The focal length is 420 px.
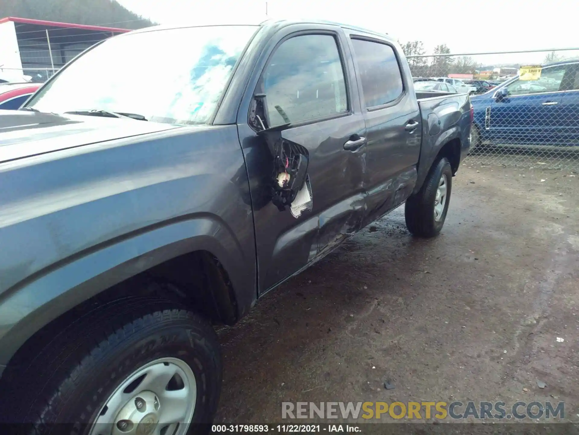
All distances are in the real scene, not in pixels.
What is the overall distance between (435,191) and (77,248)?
3.42 meters

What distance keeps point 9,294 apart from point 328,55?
2.17 meters

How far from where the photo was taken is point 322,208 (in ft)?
7.88

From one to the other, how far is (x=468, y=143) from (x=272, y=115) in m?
3.11

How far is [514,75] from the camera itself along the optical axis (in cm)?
952

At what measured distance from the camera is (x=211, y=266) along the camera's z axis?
1795mm

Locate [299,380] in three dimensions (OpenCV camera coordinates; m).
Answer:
(0.06, 0.94, 2.41)

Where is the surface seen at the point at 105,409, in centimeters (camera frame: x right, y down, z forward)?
(-62, 65, 141)

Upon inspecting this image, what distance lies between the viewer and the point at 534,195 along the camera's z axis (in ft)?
19.4

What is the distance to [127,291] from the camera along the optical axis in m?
1.72

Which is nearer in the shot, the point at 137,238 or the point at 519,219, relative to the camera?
the point at 137,238

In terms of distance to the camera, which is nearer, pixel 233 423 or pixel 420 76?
pixel 233 423

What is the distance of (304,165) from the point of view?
1.87 m

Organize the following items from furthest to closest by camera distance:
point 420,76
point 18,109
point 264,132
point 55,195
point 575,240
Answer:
point 420,76 > point 575,240 > point 18,109 > point 264,132 > point 55,195

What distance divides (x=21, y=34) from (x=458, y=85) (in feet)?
91.5

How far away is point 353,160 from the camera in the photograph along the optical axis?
256cm

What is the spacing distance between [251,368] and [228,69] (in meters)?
1.71

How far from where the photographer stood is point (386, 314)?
3049 millimetres

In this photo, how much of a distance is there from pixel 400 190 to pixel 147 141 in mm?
2283

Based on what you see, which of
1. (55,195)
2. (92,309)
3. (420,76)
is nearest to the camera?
(55,195)

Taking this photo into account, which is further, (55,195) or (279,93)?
(279,93)

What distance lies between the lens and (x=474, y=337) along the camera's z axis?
2775 millimetres

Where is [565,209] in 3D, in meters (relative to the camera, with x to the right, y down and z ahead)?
(3.50, -0.10, 5.26)
